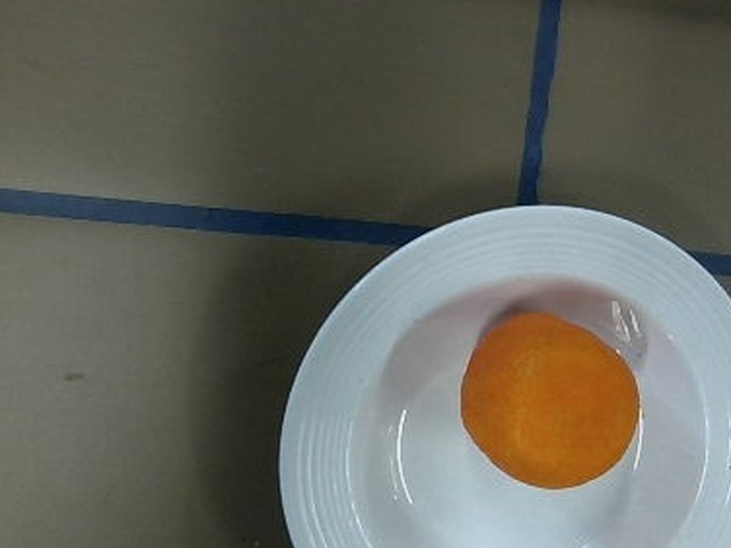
Prompt: In which direction, left or right, would the orange at (x=549, y=393) need to slide to be horizontally centred in this wrist-camera image?
Response: Left

Prompt: Is the gripper opening of 12cm too narrow to fit around the orange at (x=549, y=393)?
Response: No

